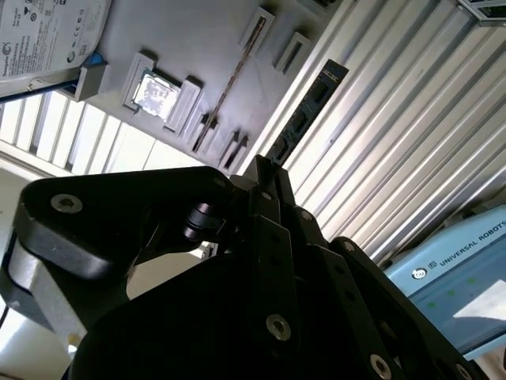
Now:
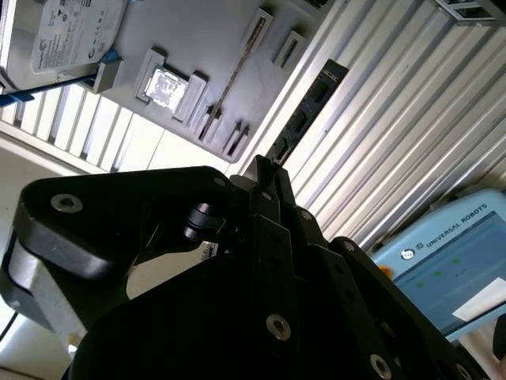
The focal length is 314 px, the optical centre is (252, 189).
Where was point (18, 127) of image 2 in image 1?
out of view
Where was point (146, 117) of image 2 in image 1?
[135, 126]
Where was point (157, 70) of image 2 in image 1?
[146, 76]
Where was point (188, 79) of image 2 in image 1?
[181, 85]
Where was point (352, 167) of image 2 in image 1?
[359, 179]
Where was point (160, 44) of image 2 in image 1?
[150, 47]
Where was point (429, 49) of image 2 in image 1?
[447, 52]
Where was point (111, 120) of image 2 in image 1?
[98, 129]
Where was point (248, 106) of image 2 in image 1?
[247, 114]
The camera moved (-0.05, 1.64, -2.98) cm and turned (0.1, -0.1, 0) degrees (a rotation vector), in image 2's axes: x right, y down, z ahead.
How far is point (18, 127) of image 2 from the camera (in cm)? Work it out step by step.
In image 1: out of view, so can't triangulate
Depth ≈ 36.6 cm
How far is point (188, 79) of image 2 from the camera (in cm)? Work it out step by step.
In image 1: (181, 85)
Lens distortion: small
Without the rotation = (181, 85) rotated by (-0.1, 0.1, 0) degrees = (182, 86)
Parallax in y = 86 - 79 = 7 px, too small to triangulate
Depth ≈ 32.7 cm
